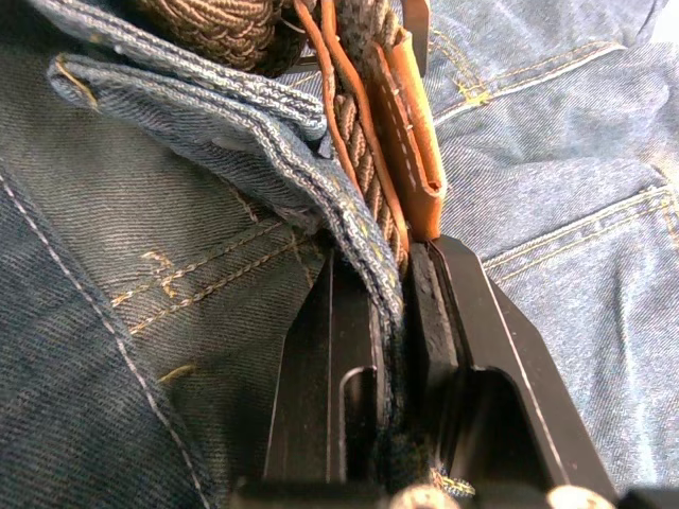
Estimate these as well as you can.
<question>For this image, determine the depth of point x=110, y=77. Measure in mm. Roughly is fine.</question>
<answer>The camera is 66 millimetres from point x=110, y=77.</answer>
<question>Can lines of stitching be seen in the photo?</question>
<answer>Yes, there are lines of stitching on the fabric.</answer>
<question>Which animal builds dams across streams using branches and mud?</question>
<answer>Beavers build dams from branches and mud.</answer>
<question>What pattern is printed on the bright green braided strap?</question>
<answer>The braided strap isn't bright green; it is brown.</answer>
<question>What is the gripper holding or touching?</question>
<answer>The gripper's black jaws are around a folded strip of blue denim.</answer>
